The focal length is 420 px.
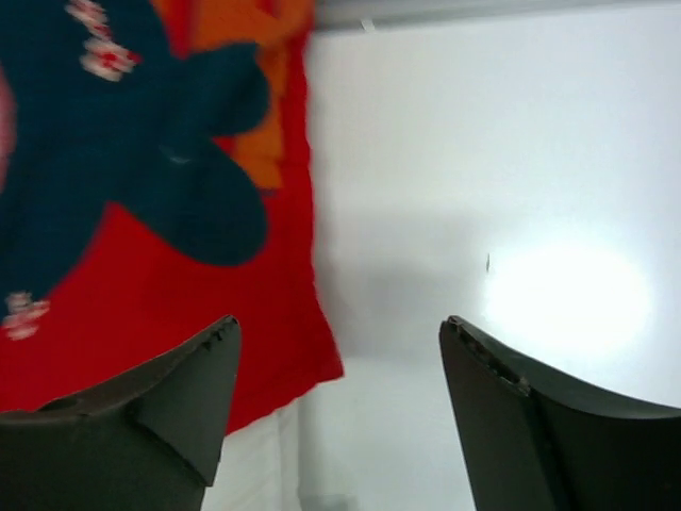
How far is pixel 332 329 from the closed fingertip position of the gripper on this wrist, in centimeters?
23.8

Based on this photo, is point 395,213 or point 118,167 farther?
point 395,213

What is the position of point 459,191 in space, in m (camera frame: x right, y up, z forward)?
(0.098, 0.058, 0.362)

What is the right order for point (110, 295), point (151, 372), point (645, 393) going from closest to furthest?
point (151, 372) → point (110, 295) → point (645, 393)

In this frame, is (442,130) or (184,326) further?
(442,130)

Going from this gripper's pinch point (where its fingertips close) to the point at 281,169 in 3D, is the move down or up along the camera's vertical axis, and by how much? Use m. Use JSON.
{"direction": "up", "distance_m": 0.088}

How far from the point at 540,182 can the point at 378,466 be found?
283mm

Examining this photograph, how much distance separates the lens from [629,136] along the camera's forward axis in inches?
13.07

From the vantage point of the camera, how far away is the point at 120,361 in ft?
0.764

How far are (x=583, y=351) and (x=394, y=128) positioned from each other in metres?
0.247

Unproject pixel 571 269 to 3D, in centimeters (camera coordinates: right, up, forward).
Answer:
(18.4, -0.9, 33.8)

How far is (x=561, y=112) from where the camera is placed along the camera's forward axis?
0.345 metres

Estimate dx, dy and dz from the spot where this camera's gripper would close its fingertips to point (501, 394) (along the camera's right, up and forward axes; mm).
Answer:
(37, -7, -56)

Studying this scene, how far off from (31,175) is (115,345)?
0.106 metres

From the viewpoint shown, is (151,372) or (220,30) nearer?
(151,372)

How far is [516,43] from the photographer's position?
35.7 centimetres

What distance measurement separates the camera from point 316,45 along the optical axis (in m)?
0.400

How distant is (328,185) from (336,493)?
0.925 feet

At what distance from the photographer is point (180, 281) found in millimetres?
241

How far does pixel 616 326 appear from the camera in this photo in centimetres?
32.9

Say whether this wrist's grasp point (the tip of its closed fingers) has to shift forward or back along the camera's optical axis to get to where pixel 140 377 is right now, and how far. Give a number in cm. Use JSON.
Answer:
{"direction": "back", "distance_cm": 5.9}

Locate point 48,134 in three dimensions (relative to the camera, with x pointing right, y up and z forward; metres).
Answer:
(-0.167, 0.069, 0.232)

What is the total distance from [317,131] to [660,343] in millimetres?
336

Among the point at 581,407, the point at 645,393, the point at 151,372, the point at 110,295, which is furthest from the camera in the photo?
the point at 645,393

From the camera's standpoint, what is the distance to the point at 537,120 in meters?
0.349

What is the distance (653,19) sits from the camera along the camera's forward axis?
333 mm

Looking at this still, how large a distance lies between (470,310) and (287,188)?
0.183m
